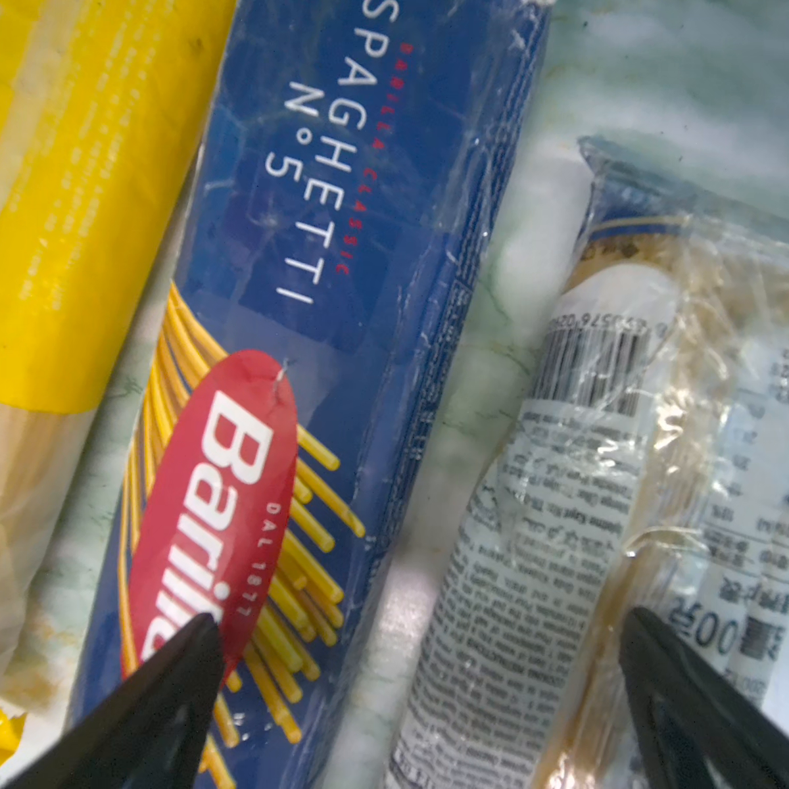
Say the move that gets the fingers lined up with the white label seen at (549, 507).
=> Right 3.2cm and up 2.1cm.
Left or right of the claw is the yellow-topped package seen at (49, 127)?
=> Left.
Give me the depth of the yellow-topped package seen at (49, 127).
=> About 11.7cm.
If the end effector travels 3cm straight along where it's pointed, does it stop short of the Barilla pack seen at (365, 129)? Answer yes or no.
=> Yes.
